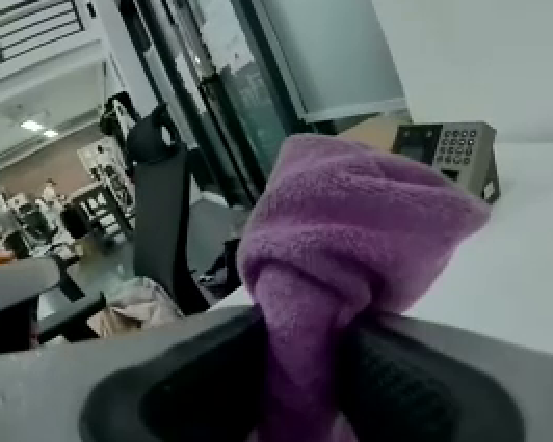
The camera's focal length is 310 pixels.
The camera sees the spot at pixel (225, 171) at a depth of 287.8 centimetres.
The distance between the lens and the spot at pixel (366, 316) is 9.4 centimetres.
Taking depth into account, the spot at pixel (377, 98) and the spot at pixel (30, 15) are 525.6 centimetres apart.
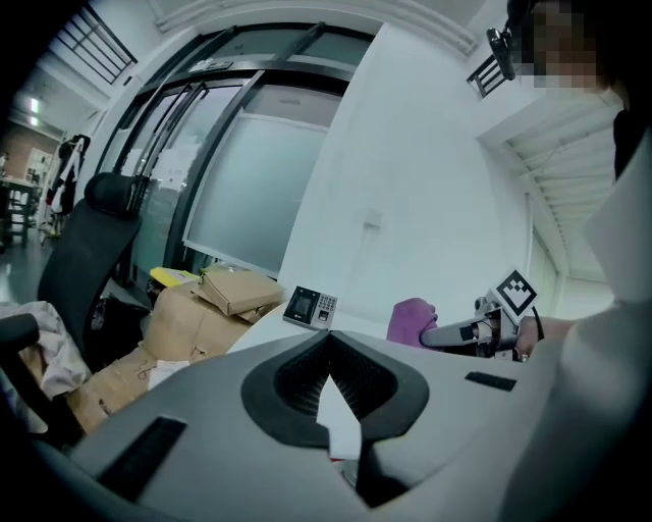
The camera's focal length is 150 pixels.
The camera sees the spot at pixel (250, 231) at a depth of 105.0 centimetres.
The distance between the lens and the spot at pixel (385, 331) is 63.4 centimetres.
Taking depth into account, the spot at pixel (250, 231) and the spot at pixel (275, 172) are 49.0 centimetres apart.
